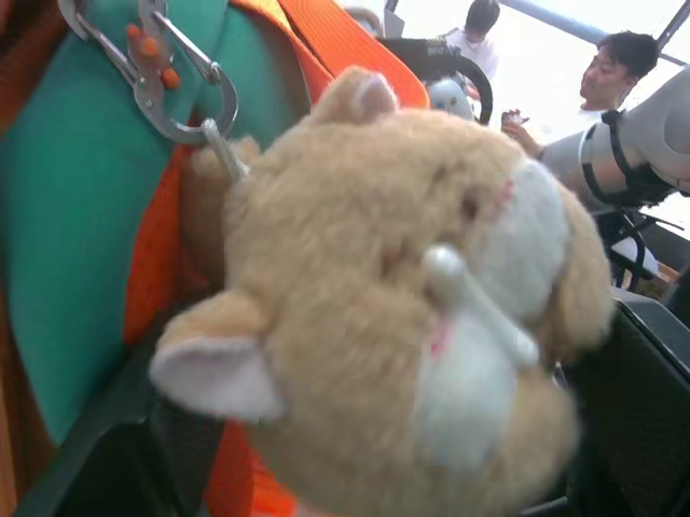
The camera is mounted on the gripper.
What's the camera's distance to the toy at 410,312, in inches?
2.4 in
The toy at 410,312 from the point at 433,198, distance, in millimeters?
17 mm
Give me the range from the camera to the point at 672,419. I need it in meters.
0.062 m
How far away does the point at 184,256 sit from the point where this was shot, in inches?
3.2 in
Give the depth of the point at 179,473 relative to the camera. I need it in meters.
0.065 m
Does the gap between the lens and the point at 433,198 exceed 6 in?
no
